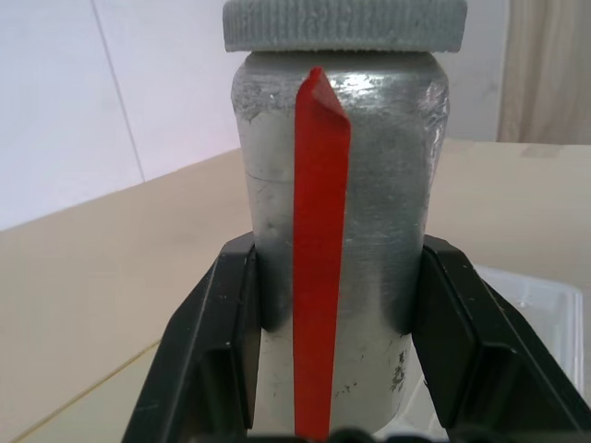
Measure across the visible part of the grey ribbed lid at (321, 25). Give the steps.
Actual span ≈ 4.1 cm
Edge pixels: (223, 25), (464, 25)
Span in the image = 464 - 223 = 241 px
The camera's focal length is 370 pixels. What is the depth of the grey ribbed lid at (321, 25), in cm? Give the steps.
Distance from the camera = focal length × actual span / span in the image = 370 × 4.1 / 241 = 6.3 cm
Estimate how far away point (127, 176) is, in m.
0.625
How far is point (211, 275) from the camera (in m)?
0.074
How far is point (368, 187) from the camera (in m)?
0.065
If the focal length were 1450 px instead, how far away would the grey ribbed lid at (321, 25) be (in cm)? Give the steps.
Distance from the camera = focal length × actual span / span in the image = 1450 × 4.1 / 241 = 24.7 cm
